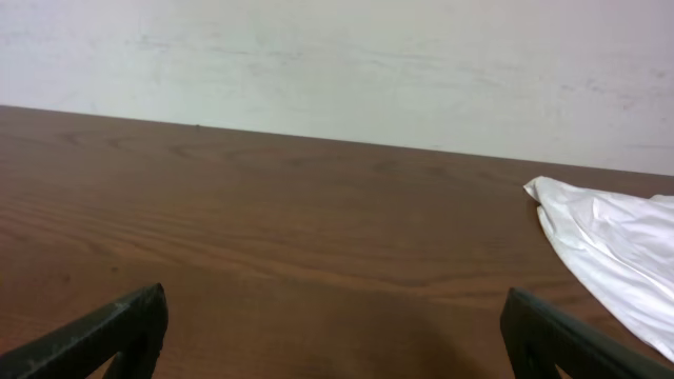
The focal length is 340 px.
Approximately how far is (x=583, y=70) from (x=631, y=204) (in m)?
0.206

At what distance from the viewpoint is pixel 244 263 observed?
337mm

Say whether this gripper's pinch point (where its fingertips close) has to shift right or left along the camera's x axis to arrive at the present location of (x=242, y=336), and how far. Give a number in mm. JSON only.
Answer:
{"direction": "left", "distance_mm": 72}

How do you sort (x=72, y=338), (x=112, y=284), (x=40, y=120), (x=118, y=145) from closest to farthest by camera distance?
1. (x=72, y=338)
2. (x=112, y=284)
3. (x=118, y=145)
4. (x=40, y=120)

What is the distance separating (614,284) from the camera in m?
0.341

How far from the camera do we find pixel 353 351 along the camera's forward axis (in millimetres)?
264

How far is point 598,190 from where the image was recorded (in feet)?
1.682

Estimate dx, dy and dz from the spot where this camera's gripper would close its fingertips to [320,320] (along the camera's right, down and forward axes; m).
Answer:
(-0.011, 0.076, 0.191)

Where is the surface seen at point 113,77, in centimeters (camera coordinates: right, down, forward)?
(-39.5, -19.8, 60.6)

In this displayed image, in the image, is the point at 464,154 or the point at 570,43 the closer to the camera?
the point at 570,43

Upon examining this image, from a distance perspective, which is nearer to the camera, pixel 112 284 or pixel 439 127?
pixel 112 284

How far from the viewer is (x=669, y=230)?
41.7cm

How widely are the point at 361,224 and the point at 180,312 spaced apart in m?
0.210

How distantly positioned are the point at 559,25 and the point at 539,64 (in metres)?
0.055

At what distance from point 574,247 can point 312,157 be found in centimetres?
36.7

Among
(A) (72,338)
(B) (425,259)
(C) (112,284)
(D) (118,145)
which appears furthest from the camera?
(D) (118,145)

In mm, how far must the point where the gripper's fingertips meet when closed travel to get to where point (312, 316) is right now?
208

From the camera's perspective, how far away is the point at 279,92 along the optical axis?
1.886ft

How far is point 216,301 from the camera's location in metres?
0.295

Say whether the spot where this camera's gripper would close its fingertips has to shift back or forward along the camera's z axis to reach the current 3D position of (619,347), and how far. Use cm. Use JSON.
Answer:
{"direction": "back", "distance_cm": 3.1}

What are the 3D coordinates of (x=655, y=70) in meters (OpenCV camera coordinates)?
(0.466, -0.171, 0.492)

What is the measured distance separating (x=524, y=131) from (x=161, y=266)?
560mm

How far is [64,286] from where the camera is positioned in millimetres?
298

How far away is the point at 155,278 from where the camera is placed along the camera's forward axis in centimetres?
31.3

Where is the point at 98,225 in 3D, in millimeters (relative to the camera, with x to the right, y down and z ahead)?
(-257, 41, 370)

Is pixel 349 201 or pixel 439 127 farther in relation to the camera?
pixel 439 127

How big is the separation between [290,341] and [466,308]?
0.519 ft
